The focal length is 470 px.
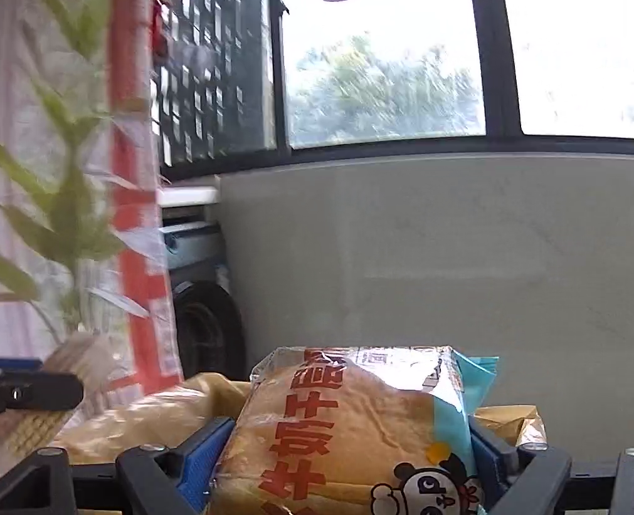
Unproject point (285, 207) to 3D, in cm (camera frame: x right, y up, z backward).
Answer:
(-10.1, 15.8, -147.2)

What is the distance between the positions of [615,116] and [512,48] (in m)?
0.40

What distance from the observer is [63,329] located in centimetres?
62.9

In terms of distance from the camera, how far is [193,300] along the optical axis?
1.27 meters

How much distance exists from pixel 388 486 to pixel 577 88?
1545 millimetres

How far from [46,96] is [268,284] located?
3.340 ft

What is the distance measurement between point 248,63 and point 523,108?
99.0 cm

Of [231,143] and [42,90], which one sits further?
[231,143]

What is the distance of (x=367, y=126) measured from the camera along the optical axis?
150.6 centimetres

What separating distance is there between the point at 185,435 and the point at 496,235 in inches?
43.89

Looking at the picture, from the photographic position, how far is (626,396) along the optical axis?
118.1cm

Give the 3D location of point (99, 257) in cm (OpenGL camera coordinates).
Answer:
(-35.1, 0.8, -70.0)

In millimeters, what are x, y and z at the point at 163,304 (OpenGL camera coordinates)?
(-284, -82, -829)

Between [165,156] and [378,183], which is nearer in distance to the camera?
[378,183]

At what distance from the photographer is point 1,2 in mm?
494

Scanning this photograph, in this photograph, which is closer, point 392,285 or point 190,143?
point 392,285

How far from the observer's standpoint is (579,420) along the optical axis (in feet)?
4.08

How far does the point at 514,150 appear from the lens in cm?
130.3

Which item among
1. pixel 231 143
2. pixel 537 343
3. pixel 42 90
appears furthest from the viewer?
pixel 231 143

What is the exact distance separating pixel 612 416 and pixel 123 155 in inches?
59.10

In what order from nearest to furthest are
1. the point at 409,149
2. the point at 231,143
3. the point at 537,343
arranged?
the point at 537,343 → the point at 409,149 → the point at 231,143

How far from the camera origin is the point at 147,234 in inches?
31.52

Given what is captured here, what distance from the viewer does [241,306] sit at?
155.3cm
